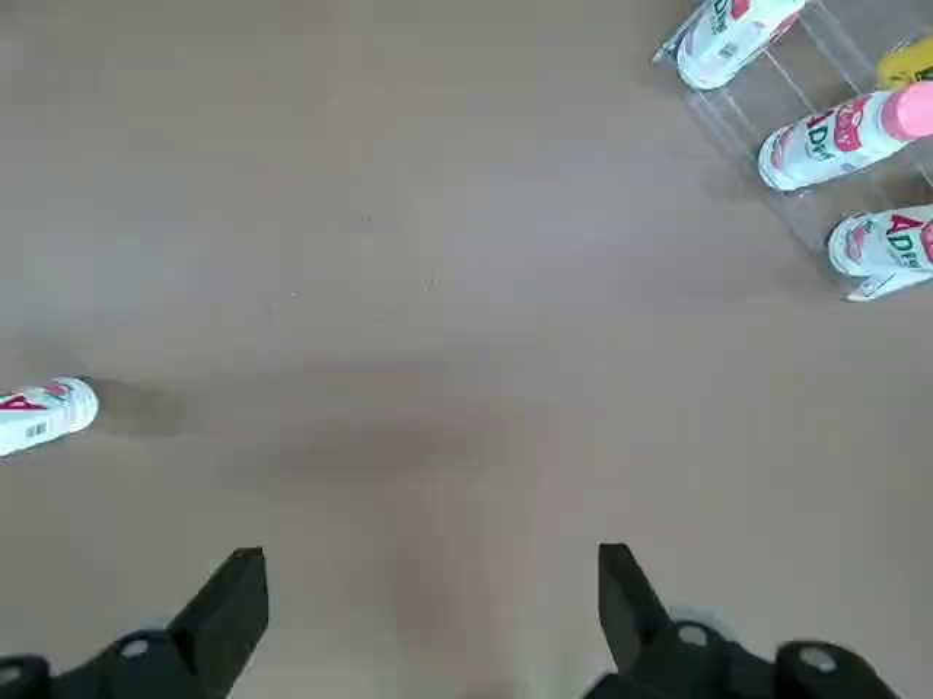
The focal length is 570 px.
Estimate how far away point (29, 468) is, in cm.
69.6
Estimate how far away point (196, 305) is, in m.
0.66
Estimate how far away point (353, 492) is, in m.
0.68
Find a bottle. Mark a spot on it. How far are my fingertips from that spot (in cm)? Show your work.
Where the fingertips would meet: pixel (437, 549), depth ≈ 15.6 cm
Bottle: pixel (45, 415), depth ≈ 59.3 cm
Ahead = object depth − fingertip depth = 59.3 − 15.6 = 43.7 cm
Right of the fingertips ≈ -43.9 cm
Down from the fingertips ≈ 1.3 cm
Straight-line distance = √(ahead² + right² + down²) = √(43.7² + (-43.9)² + 1.3²) = 62.0 cm
